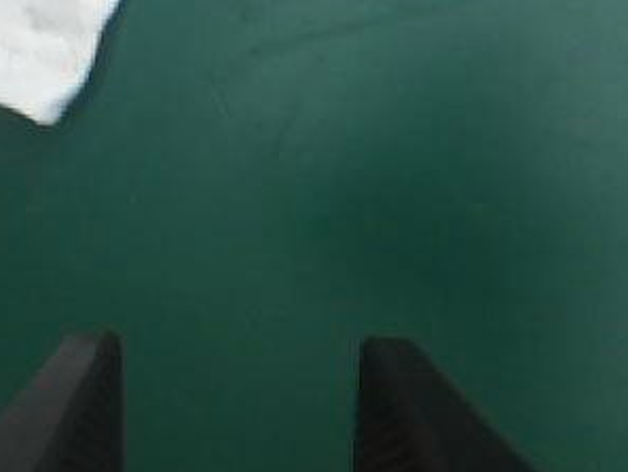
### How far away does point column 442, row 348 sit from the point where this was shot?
9.3 inches

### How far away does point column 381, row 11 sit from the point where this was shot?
8.9 inches

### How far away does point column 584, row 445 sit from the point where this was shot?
9.2 inches

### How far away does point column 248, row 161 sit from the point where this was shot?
9.2 inches

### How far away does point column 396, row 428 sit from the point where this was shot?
4.0 inches

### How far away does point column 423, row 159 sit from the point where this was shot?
9.0 inches

